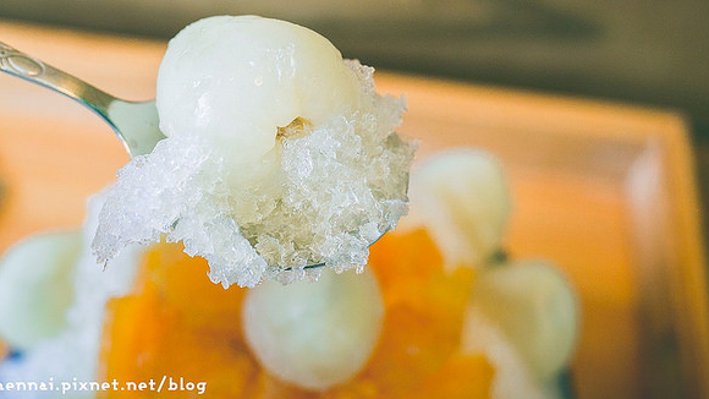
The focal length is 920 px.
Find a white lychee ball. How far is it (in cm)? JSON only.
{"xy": [249, 85], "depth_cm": 13.5}
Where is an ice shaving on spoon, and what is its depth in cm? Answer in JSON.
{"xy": [262, 156], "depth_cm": 13.8}
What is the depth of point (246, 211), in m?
0.140
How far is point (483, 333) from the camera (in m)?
0.202
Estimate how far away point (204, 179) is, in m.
0.136
